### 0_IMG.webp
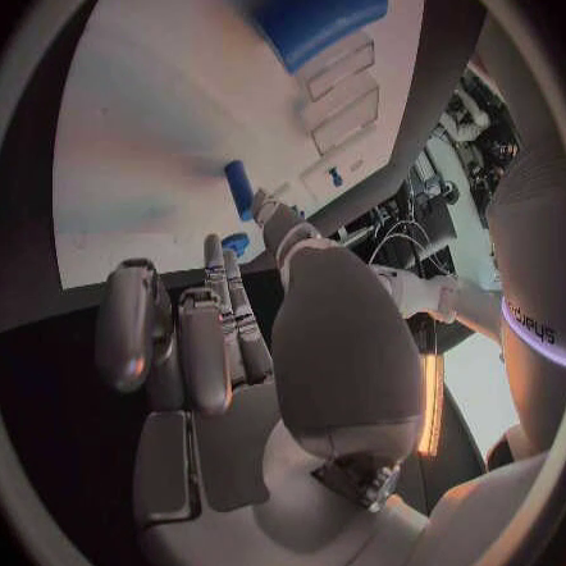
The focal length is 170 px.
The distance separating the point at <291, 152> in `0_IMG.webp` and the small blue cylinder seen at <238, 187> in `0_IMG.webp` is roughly 75 millimeters.
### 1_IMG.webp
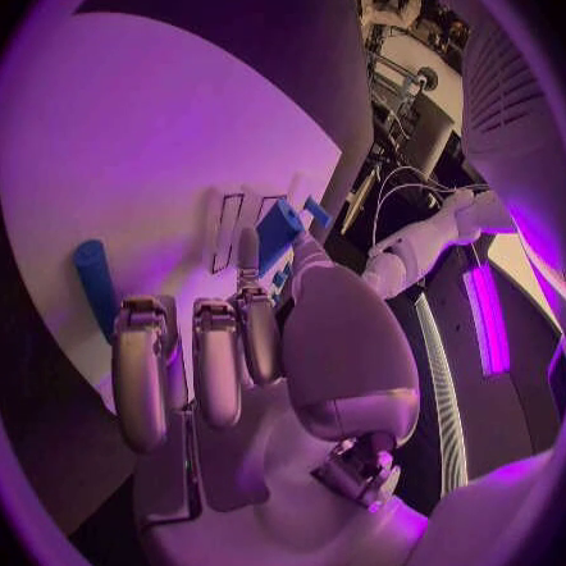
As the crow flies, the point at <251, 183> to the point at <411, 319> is 2923 millimeters.
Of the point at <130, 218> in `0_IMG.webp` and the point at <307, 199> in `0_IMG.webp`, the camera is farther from the point at <307, 199> in `0_IMG.webp`.
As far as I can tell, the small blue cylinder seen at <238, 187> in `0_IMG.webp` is 119 millimeters from the camera.
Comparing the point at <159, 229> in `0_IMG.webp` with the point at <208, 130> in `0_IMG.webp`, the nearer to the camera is the point at <208, 130> in `0_IMG.webp`.
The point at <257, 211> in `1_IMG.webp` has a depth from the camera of 135 millimeters.
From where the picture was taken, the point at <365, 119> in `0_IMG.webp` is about 125 millimeters away.
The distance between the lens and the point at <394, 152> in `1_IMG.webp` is 539 millimeters.
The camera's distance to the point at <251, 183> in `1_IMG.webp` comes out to 135 millimeters.
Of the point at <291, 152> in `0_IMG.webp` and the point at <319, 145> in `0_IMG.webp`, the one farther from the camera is the point at <291, 152> in `0_IMG.webp`.
